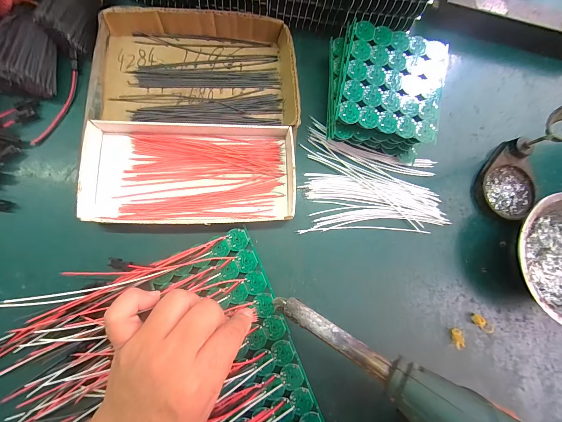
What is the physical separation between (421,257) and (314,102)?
204mm

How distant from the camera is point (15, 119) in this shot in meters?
0.244

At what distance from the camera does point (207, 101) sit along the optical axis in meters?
0.266

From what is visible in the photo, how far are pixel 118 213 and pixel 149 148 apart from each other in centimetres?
6.9

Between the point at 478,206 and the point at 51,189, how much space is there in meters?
0.434

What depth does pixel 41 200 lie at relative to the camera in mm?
243

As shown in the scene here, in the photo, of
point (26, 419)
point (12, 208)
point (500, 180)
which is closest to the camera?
point (26, 419)

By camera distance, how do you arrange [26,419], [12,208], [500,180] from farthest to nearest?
[500,180] > [12,208] > [26,419]

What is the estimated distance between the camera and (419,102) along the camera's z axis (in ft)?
0.808

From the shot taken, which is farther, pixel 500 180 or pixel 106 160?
pixel 500 180

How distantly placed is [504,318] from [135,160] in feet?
1.335

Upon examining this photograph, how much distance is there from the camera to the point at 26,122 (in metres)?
0.250

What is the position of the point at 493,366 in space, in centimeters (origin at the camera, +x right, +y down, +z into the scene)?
(21.4, 15.6, 26.0)

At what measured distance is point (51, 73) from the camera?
0.246 metres

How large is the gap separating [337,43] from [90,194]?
0.913ft

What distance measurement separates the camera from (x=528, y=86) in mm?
312

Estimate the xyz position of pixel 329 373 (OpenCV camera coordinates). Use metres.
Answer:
(0.046, 0.155, 0.247)

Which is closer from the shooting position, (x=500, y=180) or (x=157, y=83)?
(x=157, y=83)

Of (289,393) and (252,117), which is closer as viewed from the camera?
(289,393)

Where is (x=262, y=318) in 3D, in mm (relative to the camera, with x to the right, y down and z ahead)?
(-17, 99, 240)

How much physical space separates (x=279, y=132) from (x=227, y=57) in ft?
0.324

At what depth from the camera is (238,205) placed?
256 mm

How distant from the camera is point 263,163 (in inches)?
10.41
